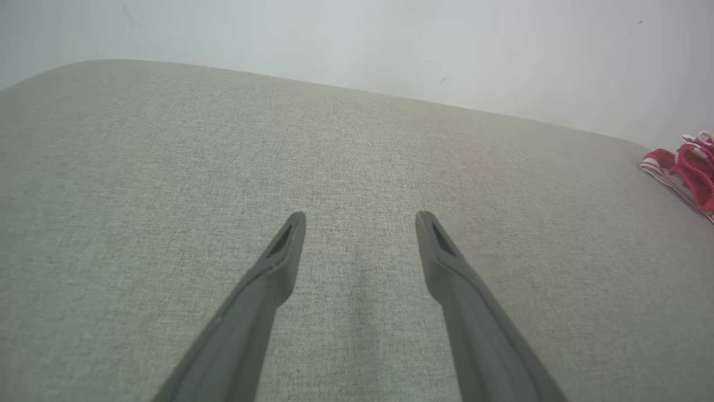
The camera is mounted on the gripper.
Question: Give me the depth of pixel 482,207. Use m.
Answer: About 0.23 m.

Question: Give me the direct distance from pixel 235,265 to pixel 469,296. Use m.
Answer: About 0.13 m.

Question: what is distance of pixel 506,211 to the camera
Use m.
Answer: About 0.23 m.

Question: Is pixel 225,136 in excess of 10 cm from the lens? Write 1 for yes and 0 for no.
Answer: 1

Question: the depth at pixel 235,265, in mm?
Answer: About 153 mm.

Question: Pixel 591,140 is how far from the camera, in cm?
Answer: About 43 cm.

